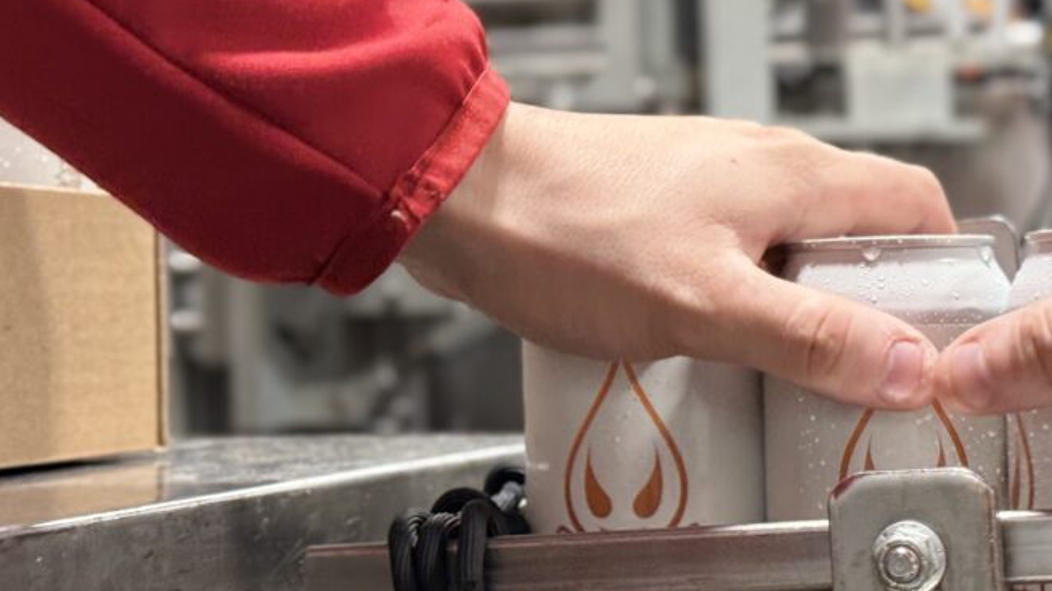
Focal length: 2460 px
I want to know how far the can lid at (x=890, y=243) is from the camera. A rough figure will do. Reply in plain English.
Answer:
Estimated at 24 inches.
Distance, point (x=1047, y=452) to the black coiled cable at (x=453, y=554)? A rough figure will do. Reply in plain English.
Answer:
Best guess: 6 inches.
From where this photo was taken, how far away is the black coiled cable? A rough figure will do. Reply in plain English.
Answer:
Maybe 23 inches.
Estimate the real-world distance between the can lid at (x=890, y=243) and point (x=827, y=444). A rough figure will do. Reply in plain English.
Answer:
Estimated: 2 inches.
Work out how far point (x=827, y=444) is from the camera's viewpoint. A rough figure will do. Reply in plain English.
Answer:
I'd say 24 inches.
Check whether the distance from the camera to point (x=879, y=437) is below 10 inches. Yes or no?
Answer:
No
From the camera's point of view, is point (x=182, y=538) more than 16 inches away? Yes or no?
Answer:
Yes
